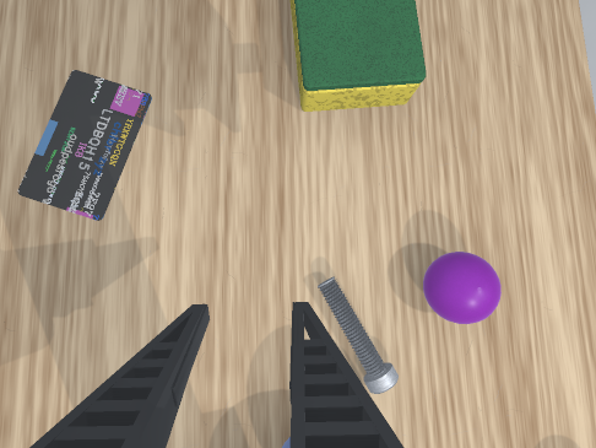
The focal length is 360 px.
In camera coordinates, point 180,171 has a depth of 0.23 m.
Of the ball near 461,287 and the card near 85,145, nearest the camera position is the ball.
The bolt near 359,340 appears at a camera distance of 0.20 m.
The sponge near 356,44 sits 0.20 m from the camera.
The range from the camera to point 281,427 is 0.21 m.
